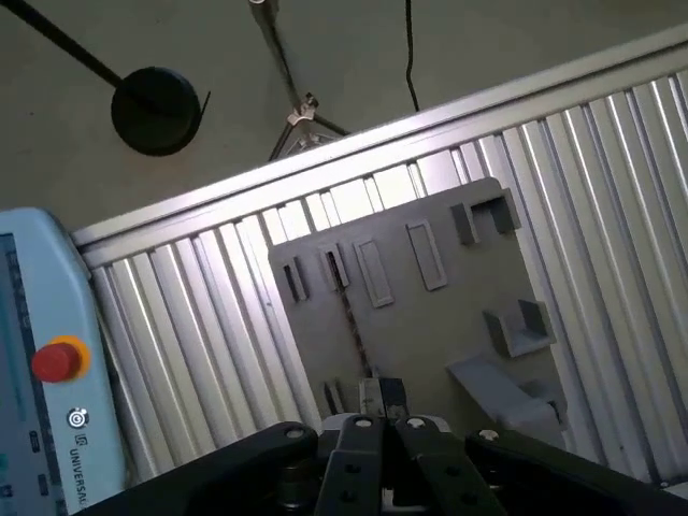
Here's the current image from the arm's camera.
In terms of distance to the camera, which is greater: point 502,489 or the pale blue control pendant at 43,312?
The pale blue control pendant at 43,312.

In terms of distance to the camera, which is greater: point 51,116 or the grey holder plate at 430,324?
Point 51,116.

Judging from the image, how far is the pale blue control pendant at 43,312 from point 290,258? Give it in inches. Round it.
8 inches.

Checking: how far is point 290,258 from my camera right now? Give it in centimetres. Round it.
34 centimetres.

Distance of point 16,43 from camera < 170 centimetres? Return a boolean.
True

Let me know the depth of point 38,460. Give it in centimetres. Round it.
34 centimetres.

